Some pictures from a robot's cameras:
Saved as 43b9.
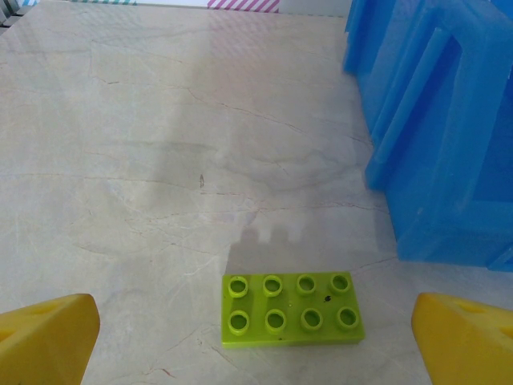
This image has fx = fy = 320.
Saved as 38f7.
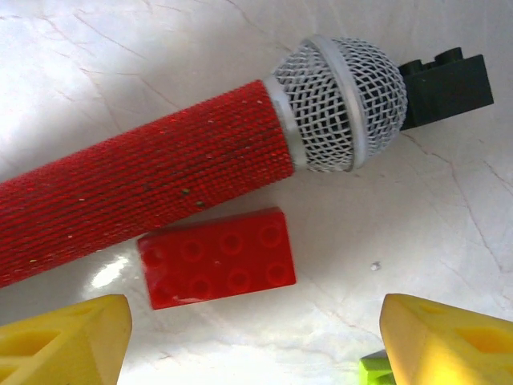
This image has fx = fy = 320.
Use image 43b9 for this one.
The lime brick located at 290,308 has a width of 32 millimeters.
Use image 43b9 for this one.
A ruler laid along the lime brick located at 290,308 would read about 63 millimeters.
